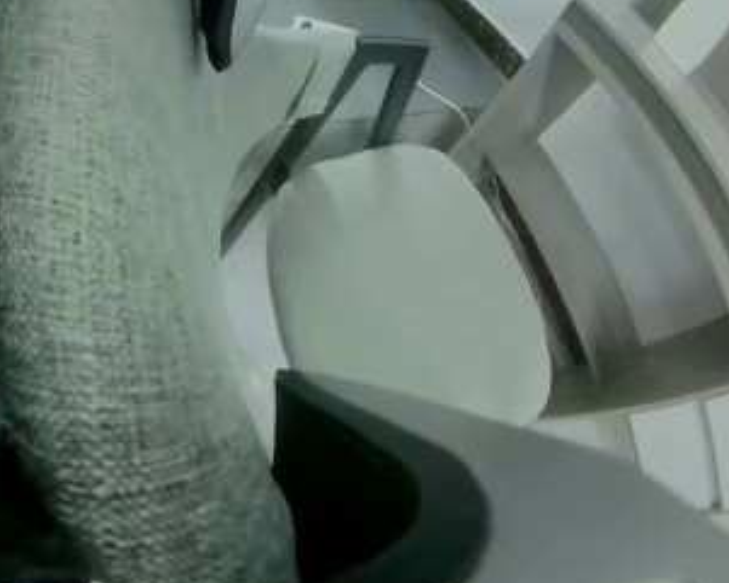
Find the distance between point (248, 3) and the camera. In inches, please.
4.9

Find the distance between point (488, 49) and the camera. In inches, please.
42.6

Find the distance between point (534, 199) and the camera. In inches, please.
37.0

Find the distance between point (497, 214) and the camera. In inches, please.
48.8

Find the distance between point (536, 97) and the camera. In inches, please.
30.4

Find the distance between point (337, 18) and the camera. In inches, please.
35.3

